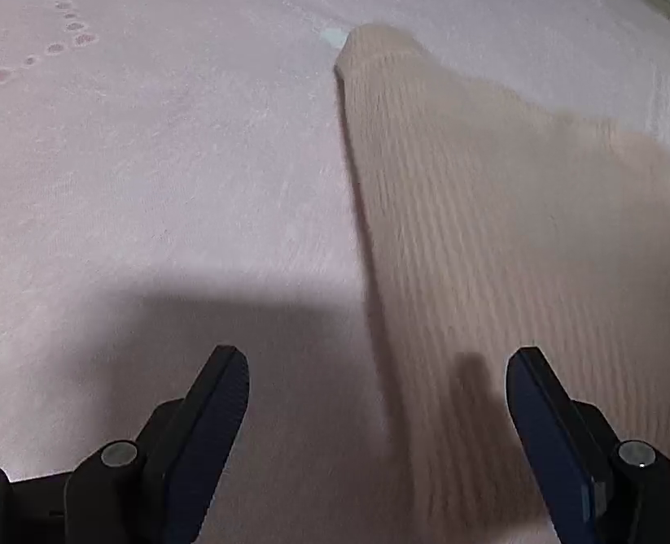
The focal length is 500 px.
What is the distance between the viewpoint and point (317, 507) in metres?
0.152

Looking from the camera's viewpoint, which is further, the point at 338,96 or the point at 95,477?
the point at 338,96

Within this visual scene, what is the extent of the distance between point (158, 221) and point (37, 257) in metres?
0.058

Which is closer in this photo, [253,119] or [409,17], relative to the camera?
[253,119]

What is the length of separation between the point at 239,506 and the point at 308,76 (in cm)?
27.2

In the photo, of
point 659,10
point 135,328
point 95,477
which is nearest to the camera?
point 95,477

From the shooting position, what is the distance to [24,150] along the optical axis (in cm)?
22.2

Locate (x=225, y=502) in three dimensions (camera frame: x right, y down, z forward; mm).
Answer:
(-36, 74, 147)

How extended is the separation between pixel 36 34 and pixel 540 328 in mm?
375

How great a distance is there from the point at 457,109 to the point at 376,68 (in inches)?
2.29

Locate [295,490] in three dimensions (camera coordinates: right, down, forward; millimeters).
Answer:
(-14, 72, 154)

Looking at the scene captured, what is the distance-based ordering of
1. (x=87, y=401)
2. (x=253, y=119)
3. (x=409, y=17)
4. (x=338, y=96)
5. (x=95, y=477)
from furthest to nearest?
1. (x=409, y=17)
2. (x=338, y=96)
3. (x=253, y=119)
4. (x=87, y=401)
5. (x=95, y=477)

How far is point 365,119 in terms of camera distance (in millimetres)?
254

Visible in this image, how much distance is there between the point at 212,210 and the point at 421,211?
9.6cm

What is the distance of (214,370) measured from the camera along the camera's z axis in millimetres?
102

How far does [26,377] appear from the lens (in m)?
0.155

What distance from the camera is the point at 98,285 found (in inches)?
7.35

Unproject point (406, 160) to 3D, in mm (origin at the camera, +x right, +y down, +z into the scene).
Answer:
(31, -49, 217)

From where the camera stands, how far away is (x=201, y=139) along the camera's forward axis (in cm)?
25.7

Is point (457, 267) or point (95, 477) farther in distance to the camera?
point (457, 267)

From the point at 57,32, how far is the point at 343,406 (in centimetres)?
33.1

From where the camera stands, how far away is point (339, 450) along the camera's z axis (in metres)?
0.168

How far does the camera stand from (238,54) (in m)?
0.324
